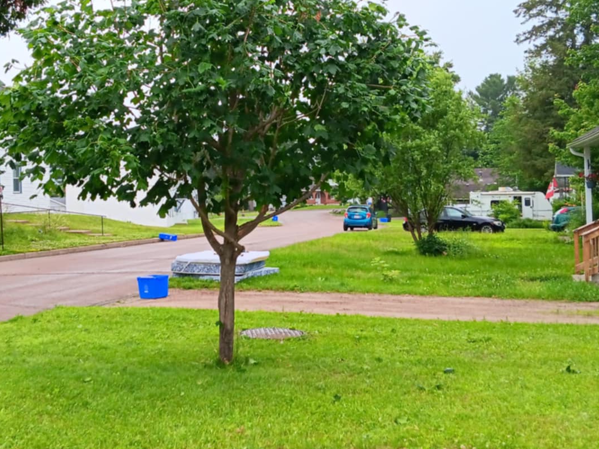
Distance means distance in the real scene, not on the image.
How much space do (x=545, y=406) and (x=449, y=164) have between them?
605 inches

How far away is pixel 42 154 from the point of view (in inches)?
254

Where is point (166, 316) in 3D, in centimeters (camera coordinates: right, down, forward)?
(-193, 132, 1092)

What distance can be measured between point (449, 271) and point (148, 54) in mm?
12212

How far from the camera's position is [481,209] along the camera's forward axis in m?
47.3

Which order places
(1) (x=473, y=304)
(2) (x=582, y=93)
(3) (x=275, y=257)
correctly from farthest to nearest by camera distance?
(2) (x=582, y=93)
(3) (x=275, y=257)
(1) (x=473, y=304)

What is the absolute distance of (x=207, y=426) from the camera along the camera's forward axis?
564 centimetres

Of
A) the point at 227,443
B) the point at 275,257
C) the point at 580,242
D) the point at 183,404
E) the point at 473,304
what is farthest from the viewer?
the point at 275,257

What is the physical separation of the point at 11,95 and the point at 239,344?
3.81m

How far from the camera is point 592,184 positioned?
74.7ft

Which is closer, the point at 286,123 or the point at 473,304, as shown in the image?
the point at 286,123

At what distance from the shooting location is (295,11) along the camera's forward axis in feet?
21.3

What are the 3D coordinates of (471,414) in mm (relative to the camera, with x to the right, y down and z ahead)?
(1273, 1407, 5896)

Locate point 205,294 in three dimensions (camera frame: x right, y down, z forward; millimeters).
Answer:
(-1729, 1274, 13921)

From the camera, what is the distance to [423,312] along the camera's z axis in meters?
11.7

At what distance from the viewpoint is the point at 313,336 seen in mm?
9260

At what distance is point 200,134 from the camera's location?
609cm

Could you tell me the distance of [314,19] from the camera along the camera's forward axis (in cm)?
643

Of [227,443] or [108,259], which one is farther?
[108,259]

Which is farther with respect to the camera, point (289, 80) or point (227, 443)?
point (289, 80)

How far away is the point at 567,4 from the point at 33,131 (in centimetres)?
2082

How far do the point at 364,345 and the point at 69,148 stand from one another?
13.5 ft

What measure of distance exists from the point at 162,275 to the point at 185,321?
11.0 feet
